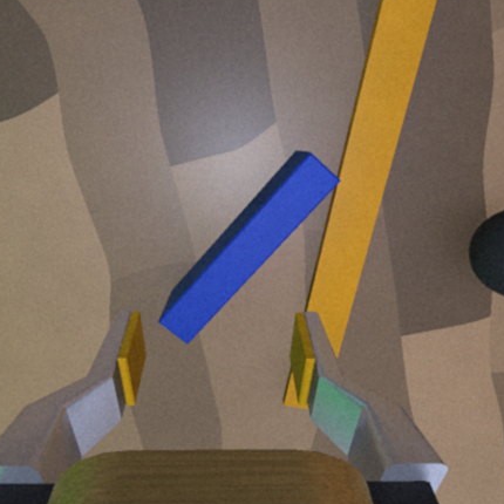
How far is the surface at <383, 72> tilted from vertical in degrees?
90

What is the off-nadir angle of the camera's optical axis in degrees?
16

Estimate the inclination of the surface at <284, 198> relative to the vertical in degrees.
90

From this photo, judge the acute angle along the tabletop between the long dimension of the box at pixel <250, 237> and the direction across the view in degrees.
48

